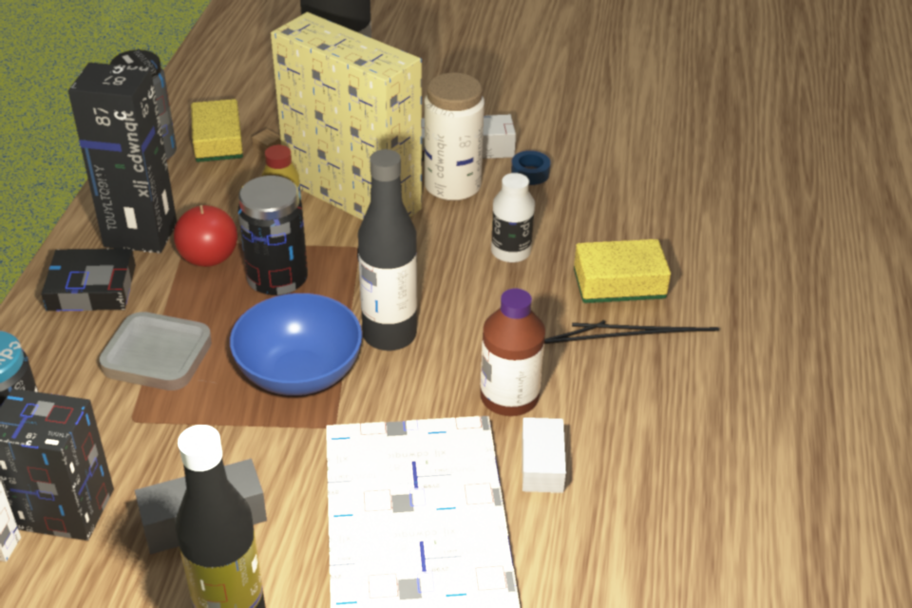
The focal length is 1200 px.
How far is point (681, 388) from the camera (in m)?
1.261
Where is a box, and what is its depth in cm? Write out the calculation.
Location: (123, 156)
Endpoints: (106, 63), (138, 250)
Apparent size = sqrt((138 - 106)^2 + (250 - 63)^2) = 190 px
Actual size: about 22.3 cm
Depth = focal length * actual size / apparent size = 1200 * 22.3 / 190 = 140.8 cm
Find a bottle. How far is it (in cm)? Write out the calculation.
Location: (512, 356)
Endpoints: (481, 350), (542, 354)
Apparent size = sqrt((542 - 481)^2 + (354 - 350)^2) = 61 px
Actual size: about 6.0 cm
Depth = focal length * actual size / apparent size = 1200 * 6.0 / 61 = 118.0 cm
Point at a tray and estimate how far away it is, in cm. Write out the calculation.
Location: (156, 351)
Endpoints: (111, 341), (202, 360)
Apparent size = sqrt((202 - 111)^2 + (360 - 341)^2) = 93 px
Actual size: about 10.2 cm
Depth = focal length * actual size / apparent size = 1200 * 10.2 / 93 = 131.6 cm
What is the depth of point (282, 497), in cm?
114.2
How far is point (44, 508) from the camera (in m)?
1.077
